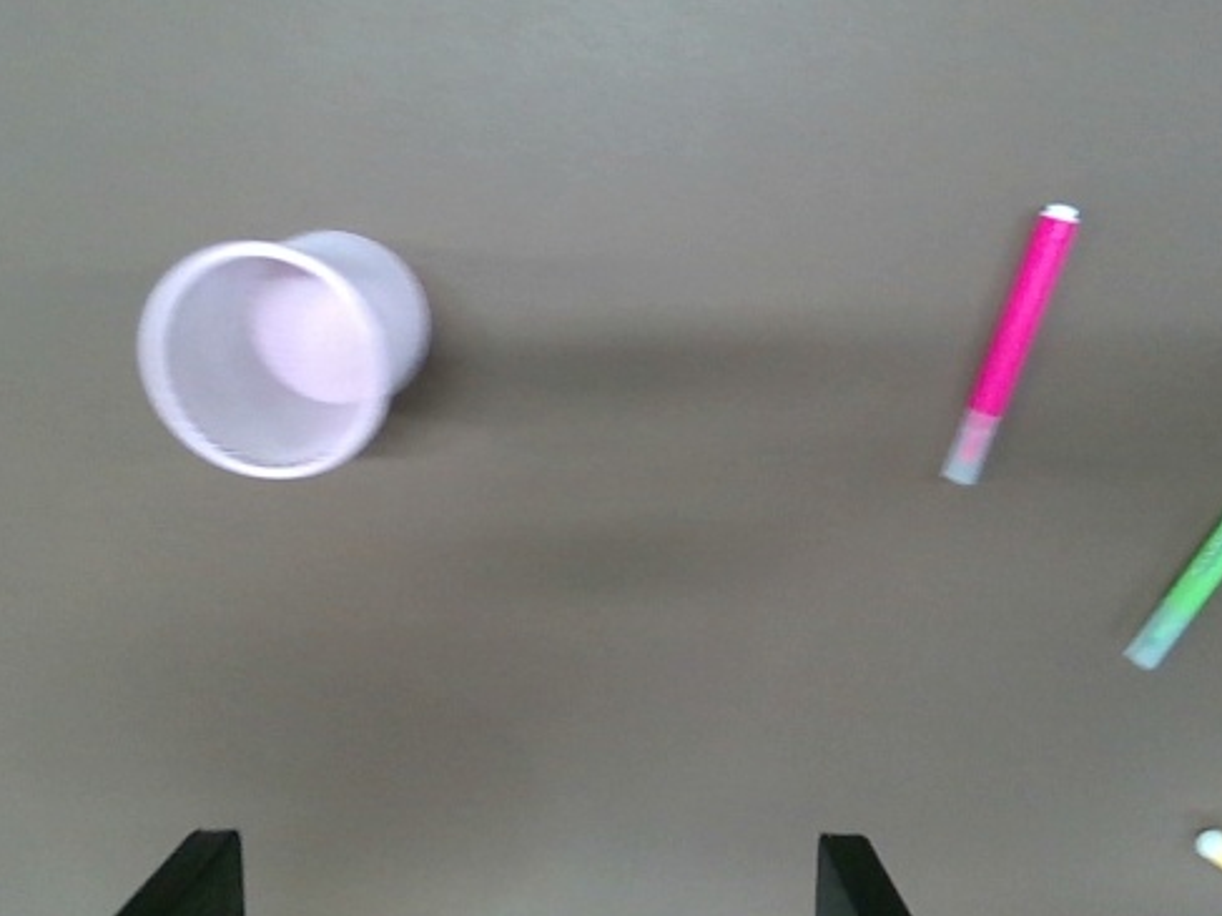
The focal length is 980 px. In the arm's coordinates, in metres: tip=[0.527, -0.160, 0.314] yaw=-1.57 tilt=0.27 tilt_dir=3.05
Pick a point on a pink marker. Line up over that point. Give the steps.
Pink marker: at (1057, 219)
Spot straight below the gripper: (587, 384)
Error right in the picture ≈ 0.207 m
Error up in the picture ≈ 0.073 m
Picture right, in the arm's axes = (cos(yaw), sin(yaw)) = (cos(-1.57), sin(-1.57)) = (0.001, -1.000)
Picture up, in the arm's axes = (-sin(yaw), cos(yaw)) = (1.000, 0.001)
Move = error right × picture right + error up × picture up = 0.207 × (0.001, -1.000) + 0.073 × (1.000, 0.001) = (0.073, -0.207) m
New position = tip + move = (0.527, -0.160) + (0.073, -0.207) = (0.600, -0.367) m
Length of the move = √(0.073² + (-0.207)²) = 0.219 m
Lined up before moving (within 0.02 m)? 0.219 ≥ 0.02, so no
